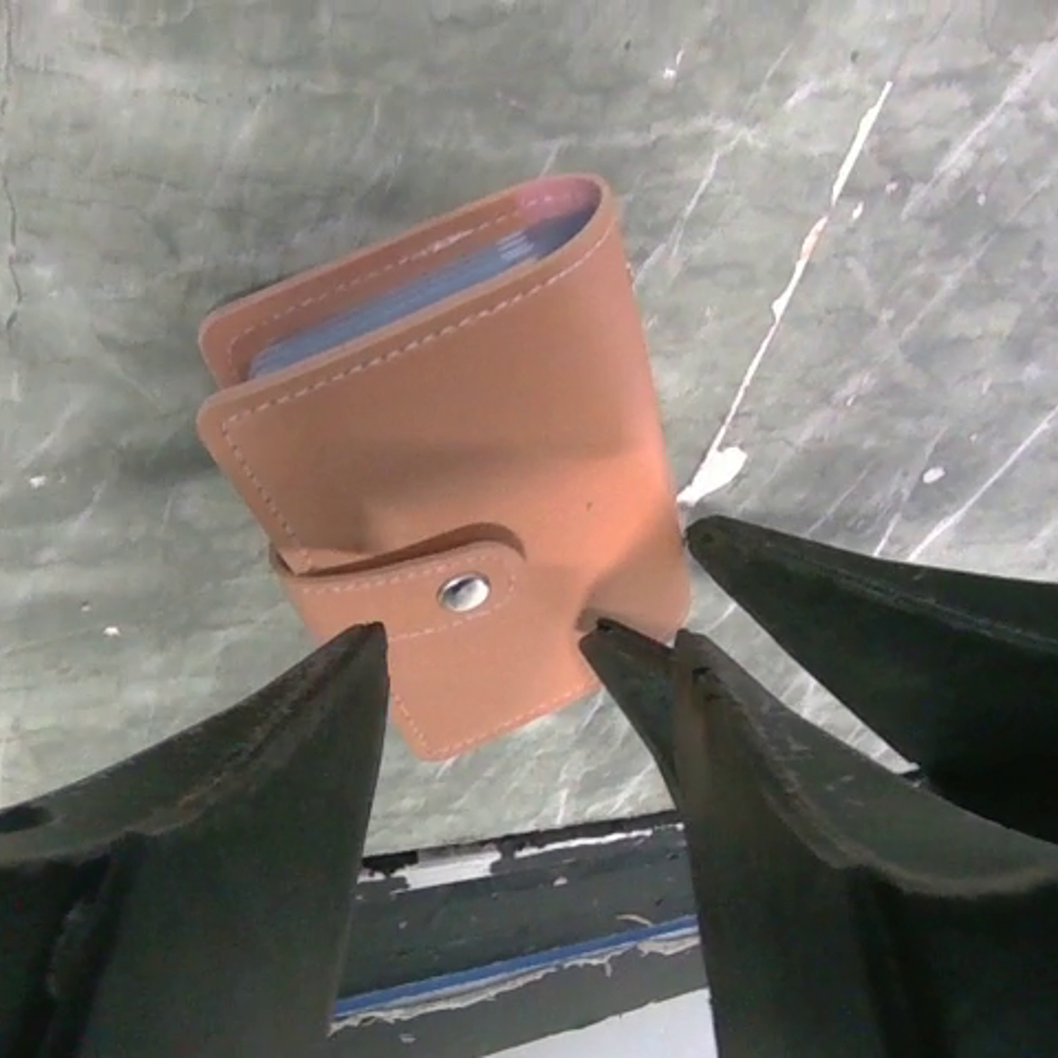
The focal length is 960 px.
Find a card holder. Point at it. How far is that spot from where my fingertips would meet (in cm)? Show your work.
Where the fingertips would meet: pixel (527, 646), depth ≈ 14.9 cm
Card holder: pixel (435, 441), depth ≈ 15.7 cm
Forward = object depth − fingertip depth = 15.7 − 14.9 = 0.8 cm
Right of the fingertips ≈ -1.5 cm
Down from the fingertips ≈ -3.3 cm
Distance = √(forward² + right² + down²) = √(0.8² + (-1.5)² + (-3.3)²) = 3.7 cm
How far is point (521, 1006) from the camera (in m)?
0.342
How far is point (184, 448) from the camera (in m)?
0.165
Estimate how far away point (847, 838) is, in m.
0.071
